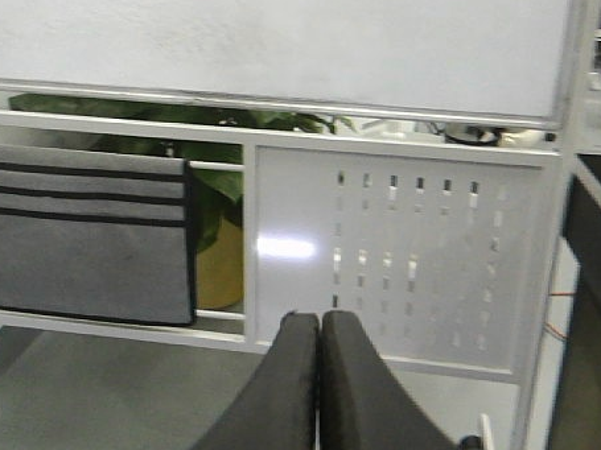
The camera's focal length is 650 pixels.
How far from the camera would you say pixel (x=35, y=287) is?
111.8cm

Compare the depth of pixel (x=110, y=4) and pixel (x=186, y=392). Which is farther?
Pixel (x=186, y=392)

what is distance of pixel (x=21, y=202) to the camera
105.2cm

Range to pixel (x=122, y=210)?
102.8cm

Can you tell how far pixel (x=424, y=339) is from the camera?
105.3cm

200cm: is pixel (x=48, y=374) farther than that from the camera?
No

